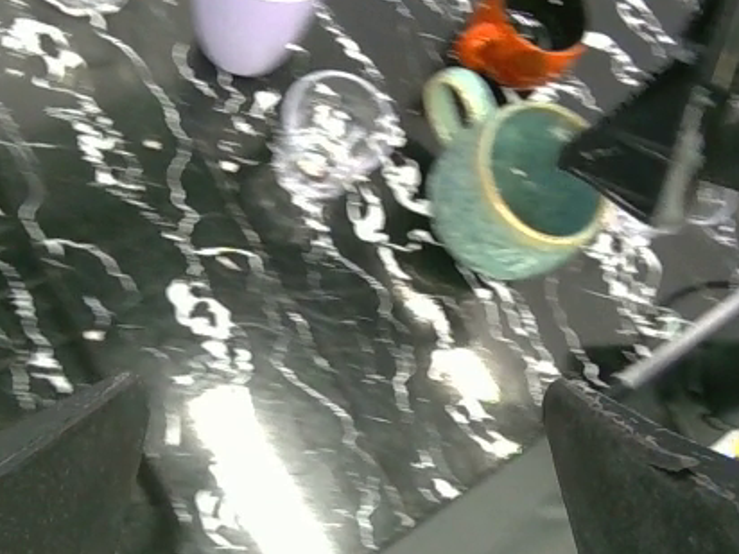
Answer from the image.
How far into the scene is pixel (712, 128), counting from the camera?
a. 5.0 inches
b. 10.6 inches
b.
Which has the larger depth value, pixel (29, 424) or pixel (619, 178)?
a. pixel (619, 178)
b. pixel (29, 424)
a.
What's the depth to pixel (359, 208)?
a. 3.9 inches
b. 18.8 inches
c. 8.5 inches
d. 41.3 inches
b.
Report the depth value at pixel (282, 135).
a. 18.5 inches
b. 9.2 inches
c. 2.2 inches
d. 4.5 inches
a.
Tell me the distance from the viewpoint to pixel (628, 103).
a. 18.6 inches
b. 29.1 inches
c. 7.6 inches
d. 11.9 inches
d.
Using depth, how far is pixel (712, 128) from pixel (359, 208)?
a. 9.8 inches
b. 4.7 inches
a.
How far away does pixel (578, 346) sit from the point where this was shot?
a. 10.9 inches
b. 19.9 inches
b.
